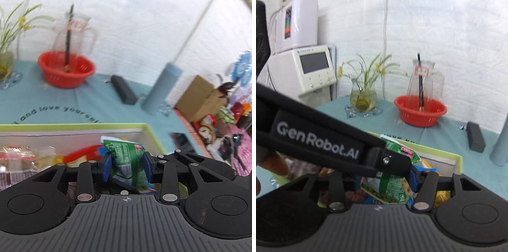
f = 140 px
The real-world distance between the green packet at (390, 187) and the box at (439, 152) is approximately 12.9 centimetres.
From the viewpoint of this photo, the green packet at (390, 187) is 13.0 centimetres away.
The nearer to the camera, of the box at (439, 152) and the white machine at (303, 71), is the box.
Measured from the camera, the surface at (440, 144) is 39.0 centimetres away.
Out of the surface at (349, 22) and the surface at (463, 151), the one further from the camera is the surface at (349, 22).
